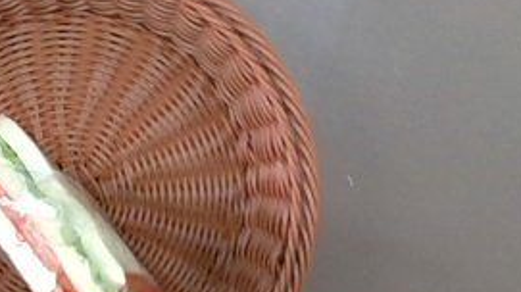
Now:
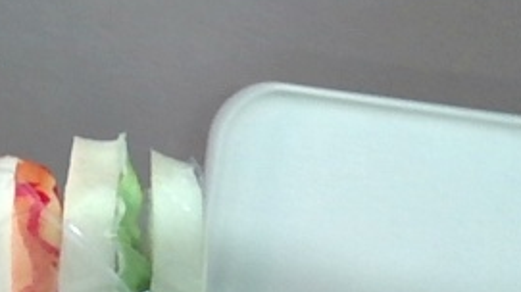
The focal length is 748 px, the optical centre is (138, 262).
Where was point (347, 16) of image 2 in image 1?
out of view
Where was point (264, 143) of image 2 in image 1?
out of view
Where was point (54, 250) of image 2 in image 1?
out of view
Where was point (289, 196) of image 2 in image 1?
out of view
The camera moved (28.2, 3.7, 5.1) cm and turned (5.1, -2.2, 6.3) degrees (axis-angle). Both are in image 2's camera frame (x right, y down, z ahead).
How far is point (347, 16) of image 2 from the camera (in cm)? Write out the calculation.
Same point in image 1: out of view, so can't triangulate
Depth by eye ~ 39.8 cm
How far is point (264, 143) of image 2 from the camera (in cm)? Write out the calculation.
Same point in image 1: out of view, so can't triangulate
Depth by eye ~ 40.8 cm
